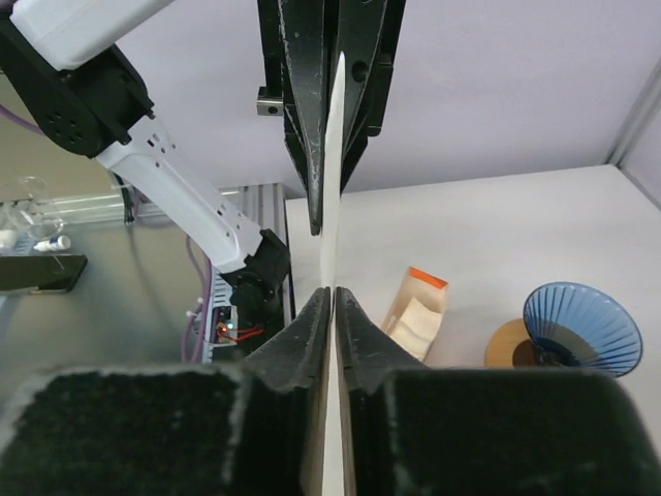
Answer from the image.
(1) What's the distance to the surface at (232, 35) from the camera position? In centimeters, please.
Solution: 62.5 centimetres
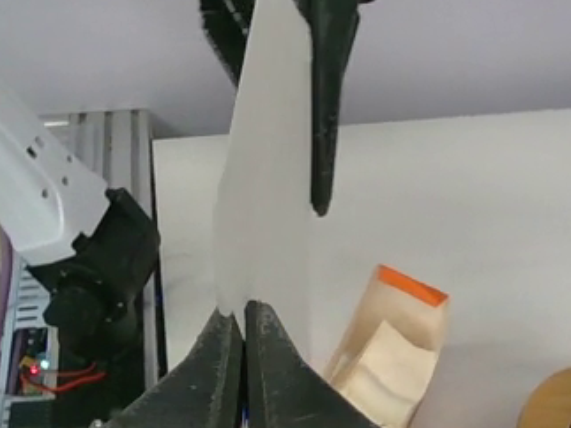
(2) What's the distance to the surface at (471, 52) from the camera position? In centimeters, please.
Solution: 80.6 centimetres
